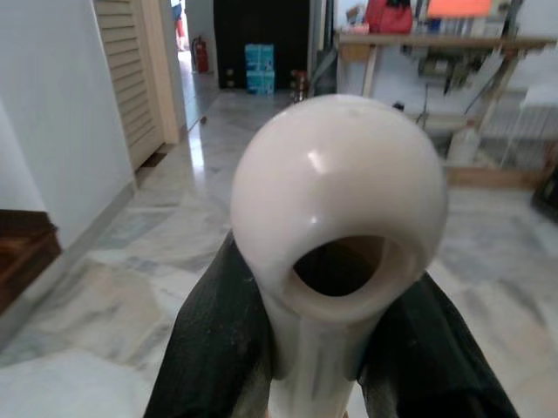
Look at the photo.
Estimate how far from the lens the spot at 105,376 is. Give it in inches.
About 33.5 inches.

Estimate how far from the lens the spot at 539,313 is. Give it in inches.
About 40.7 inches.

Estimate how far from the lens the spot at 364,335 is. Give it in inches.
About 2.6 inches.

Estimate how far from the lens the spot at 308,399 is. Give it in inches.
About 3.3 inches.

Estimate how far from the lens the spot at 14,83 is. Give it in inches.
About 36.4 inches.

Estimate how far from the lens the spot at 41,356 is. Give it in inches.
About 35.0 inches.

